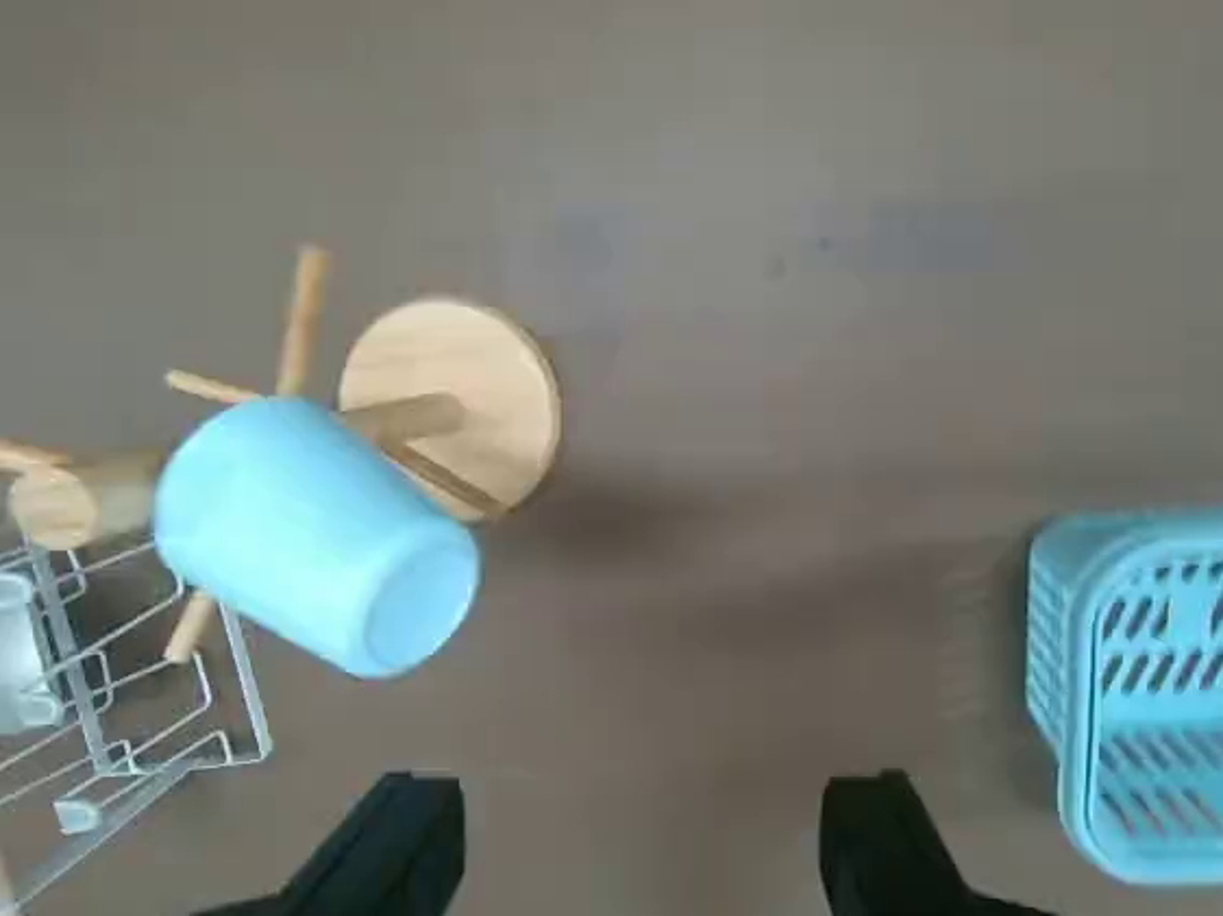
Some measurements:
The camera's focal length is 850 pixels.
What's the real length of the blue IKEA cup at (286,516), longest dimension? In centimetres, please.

I make the blue IKEA cup at (286,516) about 10.2 cm.

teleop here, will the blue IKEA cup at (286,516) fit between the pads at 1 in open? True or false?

False

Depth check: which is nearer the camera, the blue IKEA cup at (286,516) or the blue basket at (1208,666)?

It looks like the blue IKEA cup is nearer.

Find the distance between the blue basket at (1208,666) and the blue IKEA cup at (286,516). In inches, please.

About 23.5 in apart.

